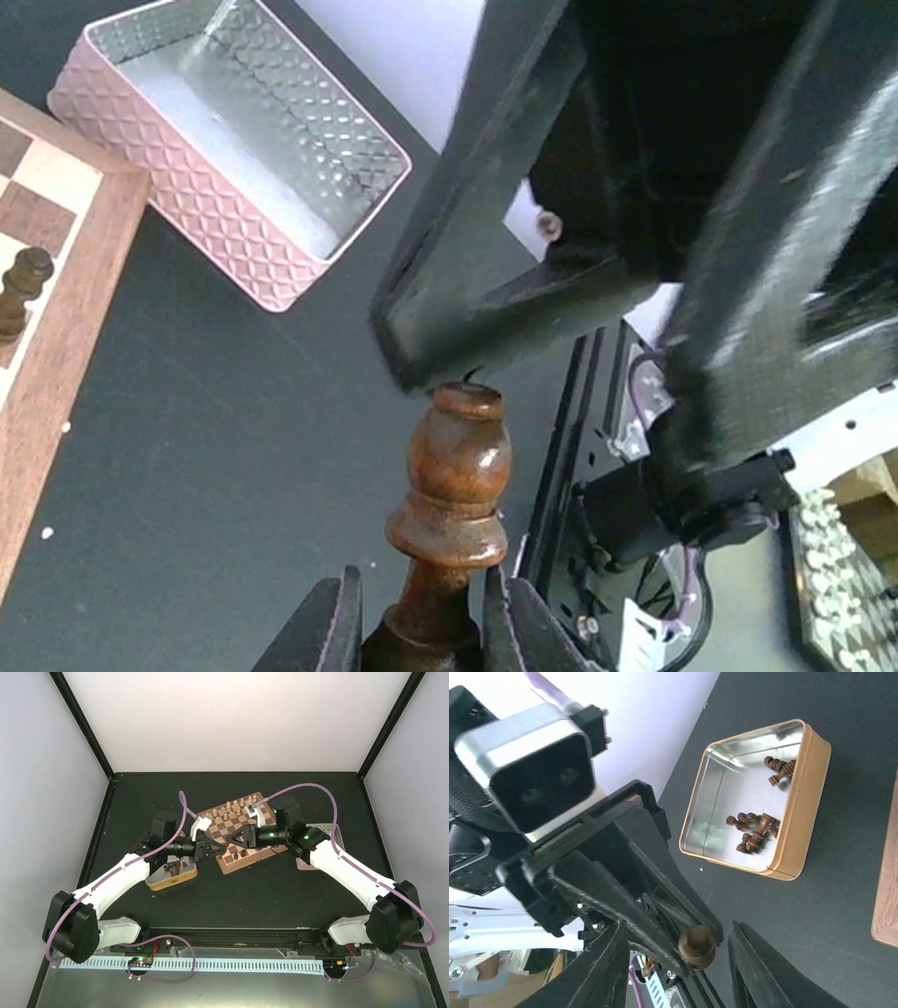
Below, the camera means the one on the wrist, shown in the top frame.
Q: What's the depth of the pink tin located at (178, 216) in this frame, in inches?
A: It's about 16 inches away.
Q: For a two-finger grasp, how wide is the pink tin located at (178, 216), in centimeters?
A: Looks like 20 centimeters.
